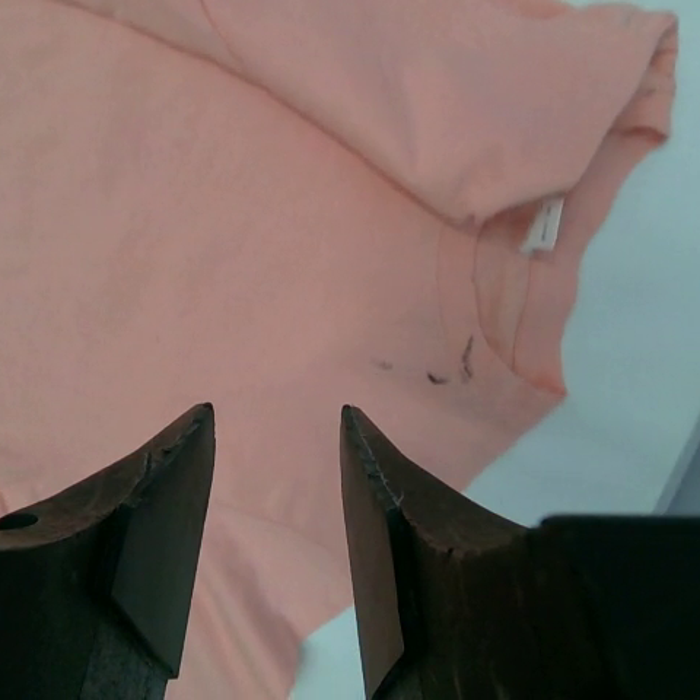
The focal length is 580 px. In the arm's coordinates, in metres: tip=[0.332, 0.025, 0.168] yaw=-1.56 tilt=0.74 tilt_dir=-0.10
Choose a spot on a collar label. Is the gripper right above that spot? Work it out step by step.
Collar label: pixel (540, 226)
Spot straight below the gripper: (262, 341)
Error right in the image ≈ 0.141 m
Error up in the image ≈ 0.058 m
Image right, in the arm's axes = (cos(yaw), sin(yaw)) = (cos(-1.56), sin(-1.56)) = (0.011, -1.000)
Image up, in the arm's axes = (-sin(yaw), cos(yaw)) = (1.000, 0.011)
Move = error right · image right + error up · image up = 0.141 · (0.011, -1.000) + 0.058 · (1.000, 0.011) = (0.060, -0.140) m
New position = tip + move = (0.332, 0.025) + (0.060, -0.140) = (0.392, -0.115) m
Distance to move = √(0.060² + (-0.140)²) = 0.152 m
Lined up (within 0.02 m)? 0.152 ≥ 0.02, so no
